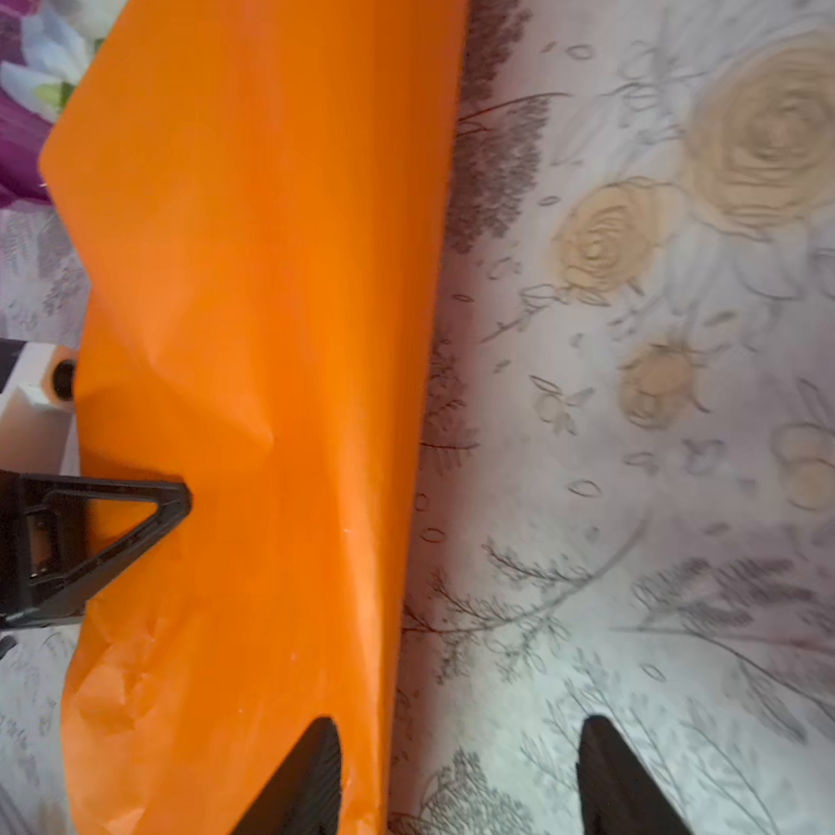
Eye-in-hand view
the orange wrap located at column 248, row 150 offset from fingertips (cm)	6 to the left, 9 up, 12 forward
